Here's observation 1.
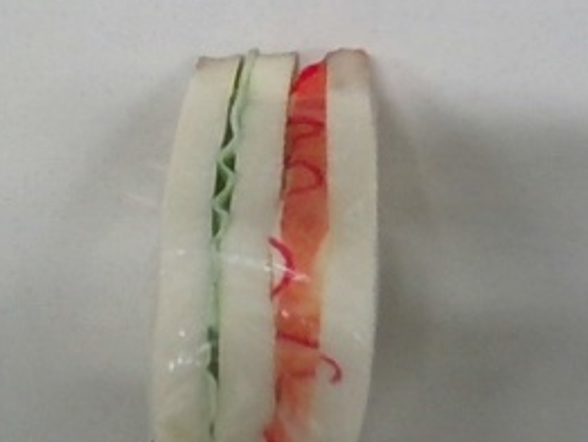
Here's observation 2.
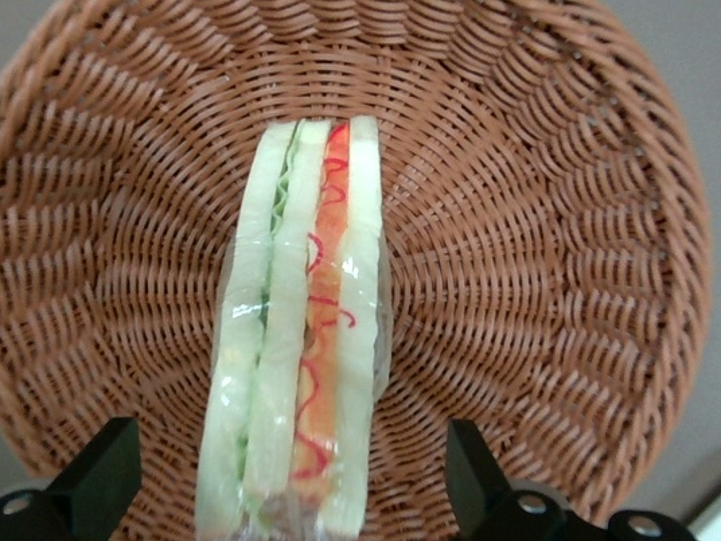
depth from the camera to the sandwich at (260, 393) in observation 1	7.1 inches
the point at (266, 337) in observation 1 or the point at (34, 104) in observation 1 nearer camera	the point at (266, 337) in observation 1
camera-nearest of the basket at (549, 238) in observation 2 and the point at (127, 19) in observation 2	the point at (127, 19) in observation 2
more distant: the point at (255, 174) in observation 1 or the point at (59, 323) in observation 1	the point at (59, 323) in observation 1
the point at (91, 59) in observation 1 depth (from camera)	9.3 inches
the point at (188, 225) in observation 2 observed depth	9.2 inches
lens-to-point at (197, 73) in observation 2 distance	8.7 inches
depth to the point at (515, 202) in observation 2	9.1 inches
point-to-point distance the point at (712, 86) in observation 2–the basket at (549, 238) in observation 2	3.9 inches
